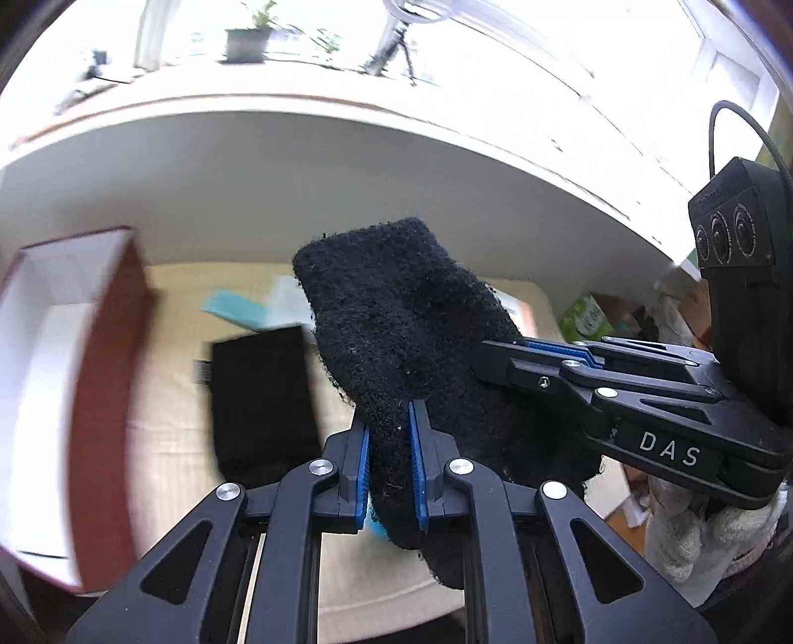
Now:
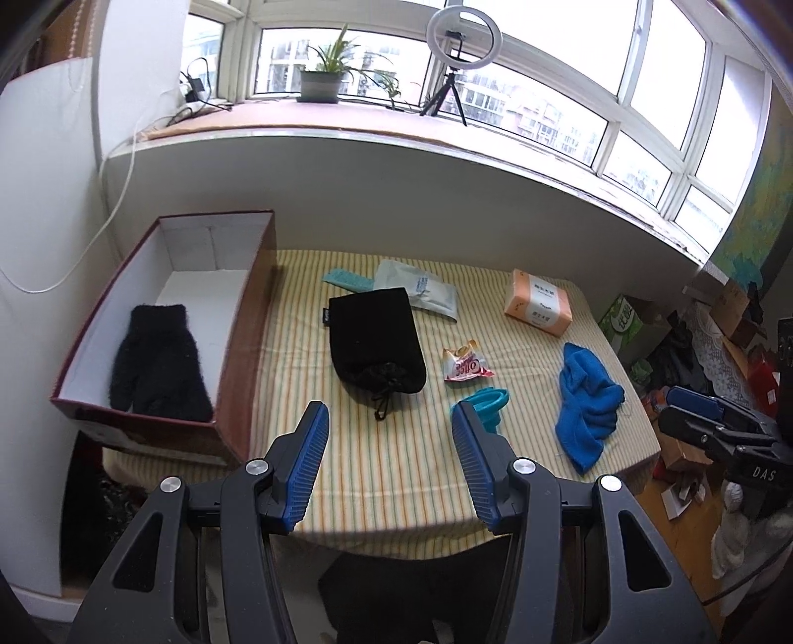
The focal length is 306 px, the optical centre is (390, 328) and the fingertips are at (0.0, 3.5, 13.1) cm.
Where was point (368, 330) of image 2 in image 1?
[251, 402]
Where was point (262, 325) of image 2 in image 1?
[127, 386]
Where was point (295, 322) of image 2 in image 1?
[165, 382]
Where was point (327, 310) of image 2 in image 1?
[207, 363]
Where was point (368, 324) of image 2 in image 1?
[252, 390]
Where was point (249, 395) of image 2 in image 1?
[118, 492]
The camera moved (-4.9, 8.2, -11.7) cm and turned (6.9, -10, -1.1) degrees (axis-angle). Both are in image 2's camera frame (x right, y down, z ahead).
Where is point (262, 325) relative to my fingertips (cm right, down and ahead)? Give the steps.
In image 1: (127, 386)
Lens distortion: too large to triangulate
Estimated depth ≈ 34.4 cm
Right of the camera ≈ -15.4 cm
Down from the camera ≈ -0.4 cm
Offset = (right, down, depth) − fingertips = (-15.4, -0.4, 34.4) − (0.0, 3.5, 13.1) = (-15.4, -3.9, 21.3) cm
Between the fingers? no
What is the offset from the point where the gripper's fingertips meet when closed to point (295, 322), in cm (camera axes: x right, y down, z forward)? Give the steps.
In image 1: (165, 382)
Lens distortion: too large to triangulate
Estimated depth ≈ 36.7 cm
Right of the camera ≈ -11.8 cm
Down from the camera ≈ -0.8 cm
Offset = (right, down, depth) − fingertips = (-11.8, -0.8, 36.7) − (0.0, 3.5, 13.1) = (-11.8, -4.3, 23.6) cm
Between the fingers? no
